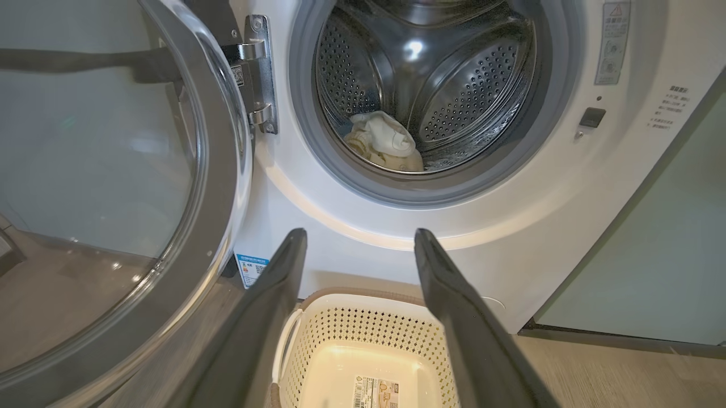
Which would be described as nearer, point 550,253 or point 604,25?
point 604,25

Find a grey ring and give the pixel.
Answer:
(304, 113)

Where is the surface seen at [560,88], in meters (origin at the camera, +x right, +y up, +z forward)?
(0.218, 0.121, 0.295)

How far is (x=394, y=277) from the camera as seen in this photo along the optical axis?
50.9 cm

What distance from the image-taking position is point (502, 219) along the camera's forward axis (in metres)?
0.410

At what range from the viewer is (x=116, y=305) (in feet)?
0.780

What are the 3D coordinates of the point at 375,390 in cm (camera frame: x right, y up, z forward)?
(2.5, -34.3, 48.7)

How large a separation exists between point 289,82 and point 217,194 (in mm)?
161

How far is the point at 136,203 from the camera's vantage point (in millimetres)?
246

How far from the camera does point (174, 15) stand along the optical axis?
6.09 inches

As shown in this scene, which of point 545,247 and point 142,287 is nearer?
point 142,287

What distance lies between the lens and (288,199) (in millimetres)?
430

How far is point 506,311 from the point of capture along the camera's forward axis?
52.2cm

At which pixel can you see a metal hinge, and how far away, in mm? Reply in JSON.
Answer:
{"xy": [257, 73], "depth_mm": 328}

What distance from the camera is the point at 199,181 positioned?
276 millimetres

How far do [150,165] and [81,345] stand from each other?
0.155 meters

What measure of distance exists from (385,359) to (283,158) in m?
0.423

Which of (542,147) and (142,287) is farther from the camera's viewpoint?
(542,147)
